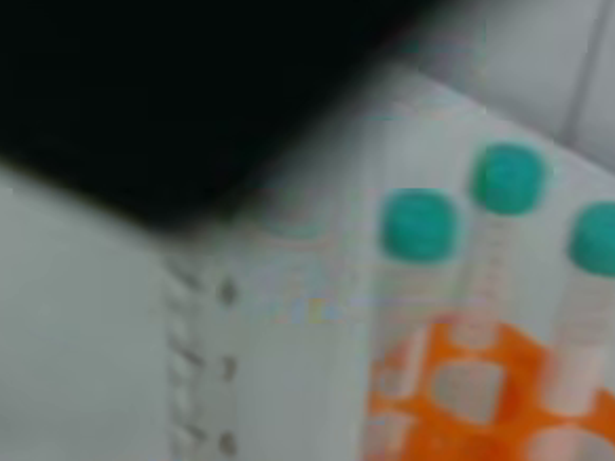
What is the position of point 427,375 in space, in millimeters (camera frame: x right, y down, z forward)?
(36, 43, 386)

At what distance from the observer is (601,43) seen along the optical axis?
0.572 meters

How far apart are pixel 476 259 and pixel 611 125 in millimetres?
232

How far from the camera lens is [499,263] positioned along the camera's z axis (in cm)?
37.6

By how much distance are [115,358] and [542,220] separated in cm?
19.6

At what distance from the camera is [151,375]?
1.467 ft

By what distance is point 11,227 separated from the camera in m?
0.504

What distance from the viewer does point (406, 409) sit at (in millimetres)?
381

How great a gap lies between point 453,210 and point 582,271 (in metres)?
0.037

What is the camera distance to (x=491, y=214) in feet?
1.185

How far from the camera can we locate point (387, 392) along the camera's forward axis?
37.8 centimetres

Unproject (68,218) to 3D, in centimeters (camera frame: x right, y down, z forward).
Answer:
(-9.6, -0.5, 51.2)

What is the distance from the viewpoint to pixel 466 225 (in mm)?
373

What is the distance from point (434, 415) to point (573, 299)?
5.8 centimetres
